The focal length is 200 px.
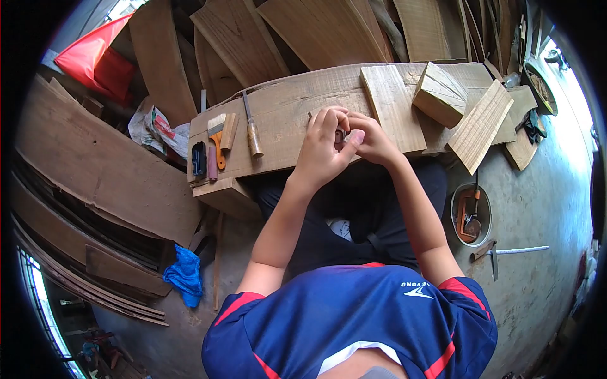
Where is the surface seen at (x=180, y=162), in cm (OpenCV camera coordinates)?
(-60.1, -15.6, 77.2)

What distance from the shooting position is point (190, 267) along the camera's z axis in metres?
0.81

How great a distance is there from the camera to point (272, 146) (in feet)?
1.77

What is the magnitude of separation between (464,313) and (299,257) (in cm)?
44.0

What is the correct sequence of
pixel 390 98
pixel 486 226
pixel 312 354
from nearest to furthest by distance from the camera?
pixel 312 354 < pixel 390 98 < pixel 486 226

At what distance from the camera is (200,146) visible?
55.9 centimetres

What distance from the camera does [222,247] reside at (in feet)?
2.88

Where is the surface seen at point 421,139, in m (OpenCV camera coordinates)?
(0.300, -0.149, 0.433)

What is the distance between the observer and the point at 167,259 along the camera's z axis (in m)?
1.03

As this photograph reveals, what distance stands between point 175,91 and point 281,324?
3.028 feet

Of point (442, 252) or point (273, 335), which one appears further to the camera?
point (442, 252)

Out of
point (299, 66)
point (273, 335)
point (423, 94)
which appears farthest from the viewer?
point (299, 66)

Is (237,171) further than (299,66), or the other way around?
(299,66)

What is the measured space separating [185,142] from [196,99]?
0.20 m

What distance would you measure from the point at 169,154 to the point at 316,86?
73.4cm

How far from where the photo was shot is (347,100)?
505mm

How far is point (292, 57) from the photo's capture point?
0.72 m

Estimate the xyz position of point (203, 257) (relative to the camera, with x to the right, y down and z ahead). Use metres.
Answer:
(-0.522, 0.312, 0.843)

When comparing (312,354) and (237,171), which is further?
(237,171)

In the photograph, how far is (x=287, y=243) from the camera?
14.43 inches

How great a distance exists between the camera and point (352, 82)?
0.50 m

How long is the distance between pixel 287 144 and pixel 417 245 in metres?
0.42

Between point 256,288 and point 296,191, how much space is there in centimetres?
18.9
